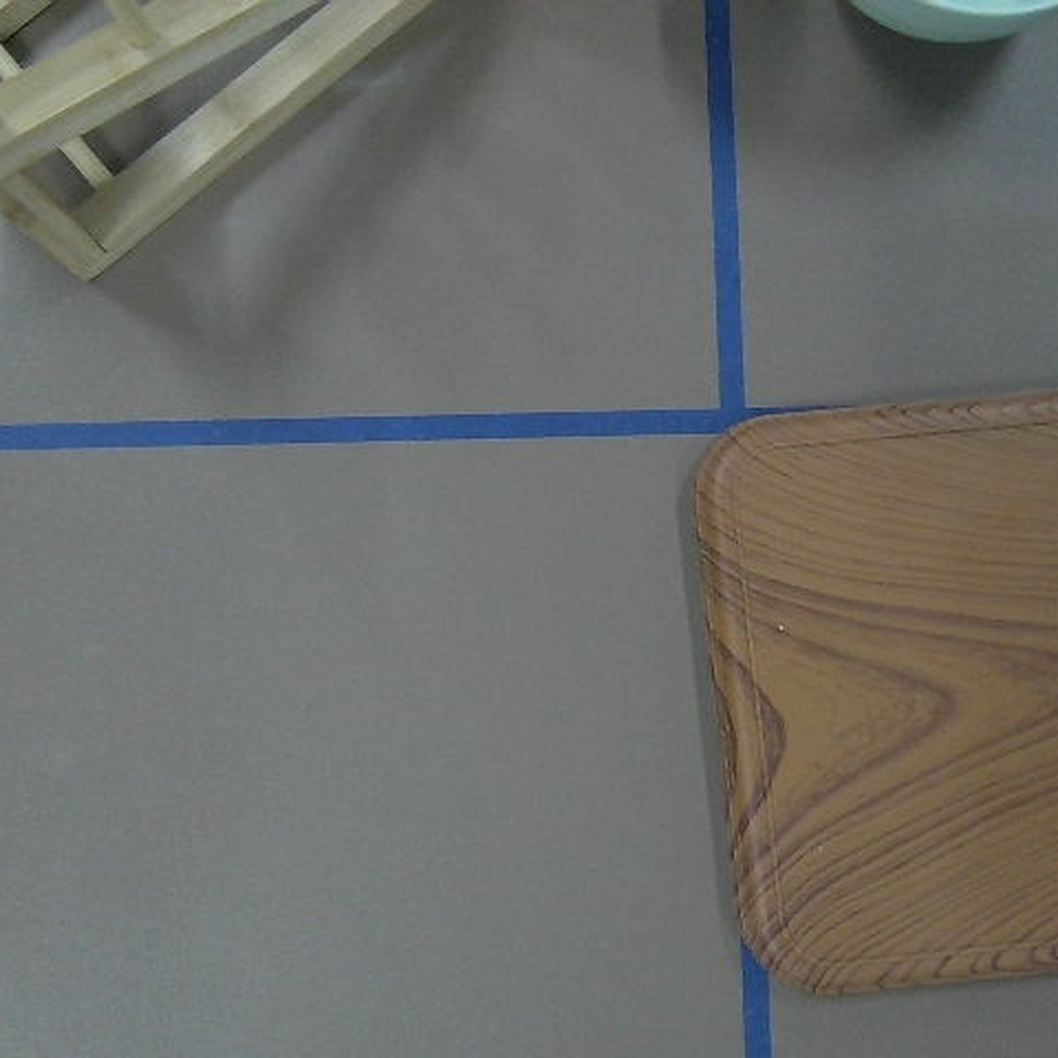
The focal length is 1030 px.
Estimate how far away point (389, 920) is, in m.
0.389
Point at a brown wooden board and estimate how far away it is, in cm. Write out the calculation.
Location: (977, 605)
Endpoints: (968, 401), (1021, 972)
Apparent span = √((1021 - 968)² + (972 - 401)²) = 573 px
Real span ≈ 21.3 cm
Depth = focal length · real span / apparent span = 1030 · 21.3 / 573 = 38.3 cm
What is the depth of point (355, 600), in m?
0.400
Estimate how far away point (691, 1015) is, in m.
0.385
